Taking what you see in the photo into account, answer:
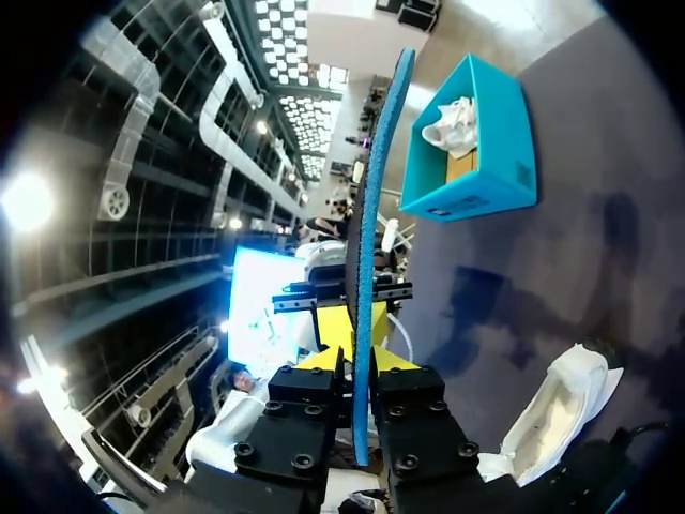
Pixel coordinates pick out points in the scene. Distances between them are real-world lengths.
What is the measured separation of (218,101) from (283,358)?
5.616 meters

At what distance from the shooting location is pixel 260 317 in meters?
1.678

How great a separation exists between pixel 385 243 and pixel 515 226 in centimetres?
225.8

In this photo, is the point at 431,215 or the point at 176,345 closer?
the point at 431,215

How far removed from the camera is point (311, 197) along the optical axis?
7232 millimetres

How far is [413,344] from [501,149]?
620 millimetres

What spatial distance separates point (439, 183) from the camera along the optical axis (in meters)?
0.630

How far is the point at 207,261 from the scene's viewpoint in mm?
5345

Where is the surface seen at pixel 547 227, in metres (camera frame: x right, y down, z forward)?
(0.302, -0.057, 0.261)

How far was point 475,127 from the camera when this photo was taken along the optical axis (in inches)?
14.98

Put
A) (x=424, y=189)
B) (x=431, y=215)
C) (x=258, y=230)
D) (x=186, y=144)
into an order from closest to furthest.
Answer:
(x=431, y=215)
(x=424, y=189)
(x=186, y=144)
(x=258, y=230)

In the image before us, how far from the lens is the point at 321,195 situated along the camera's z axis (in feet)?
23.535

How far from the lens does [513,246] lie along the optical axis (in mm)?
341

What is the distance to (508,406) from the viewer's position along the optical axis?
0.254 metres

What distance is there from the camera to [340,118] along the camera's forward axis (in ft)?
20.298

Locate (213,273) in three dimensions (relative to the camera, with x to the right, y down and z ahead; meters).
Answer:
(-4.152, 0.298, 5.545)

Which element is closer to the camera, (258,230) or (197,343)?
(197,343)

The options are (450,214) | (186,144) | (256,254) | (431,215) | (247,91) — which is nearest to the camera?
(450,214)

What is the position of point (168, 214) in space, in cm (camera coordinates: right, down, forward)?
(-419.9, -107.8, 361.1)

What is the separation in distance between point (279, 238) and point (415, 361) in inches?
293.29

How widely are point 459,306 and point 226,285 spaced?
276.30 inches

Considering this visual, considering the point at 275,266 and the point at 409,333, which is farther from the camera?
the point at 275,266

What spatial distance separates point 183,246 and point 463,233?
5965 mm
